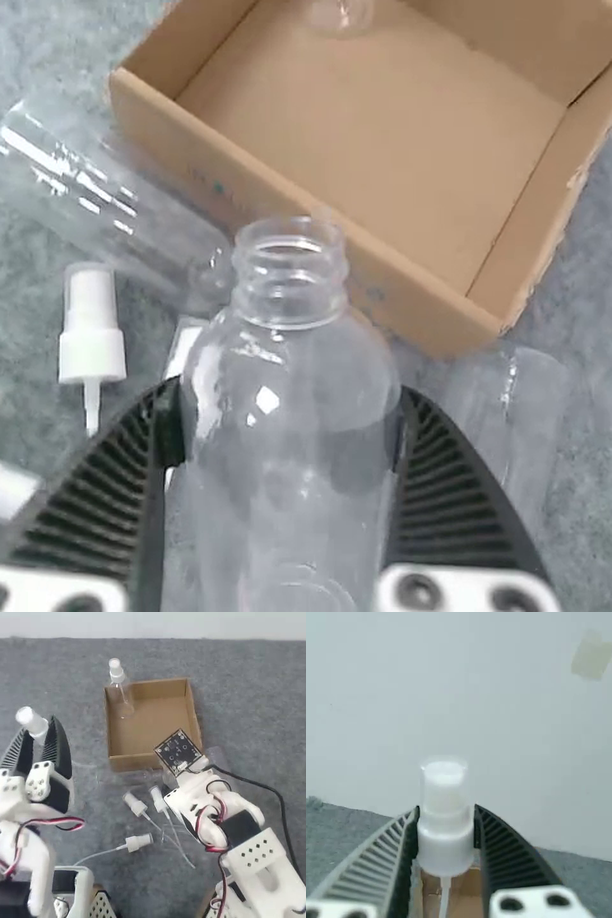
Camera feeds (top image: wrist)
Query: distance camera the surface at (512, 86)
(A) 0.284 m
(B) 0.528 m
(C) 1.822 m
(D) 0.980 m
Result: A
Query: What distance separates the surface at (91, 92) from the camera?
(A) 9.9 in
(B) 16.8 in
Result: A
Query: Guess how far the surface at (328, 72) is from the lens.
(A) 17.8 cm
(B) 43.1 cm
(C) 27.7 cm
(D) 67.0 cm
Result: C
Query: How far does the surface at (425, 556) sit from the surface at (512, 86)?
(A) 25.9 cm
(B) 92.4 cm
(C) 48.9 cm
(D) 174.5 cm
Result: A
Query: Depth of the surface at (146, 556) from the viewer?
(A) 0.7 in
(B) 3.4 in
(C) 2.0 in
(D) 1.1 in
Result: B
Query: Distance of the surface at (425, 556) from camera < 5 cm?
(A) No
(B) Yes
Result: A
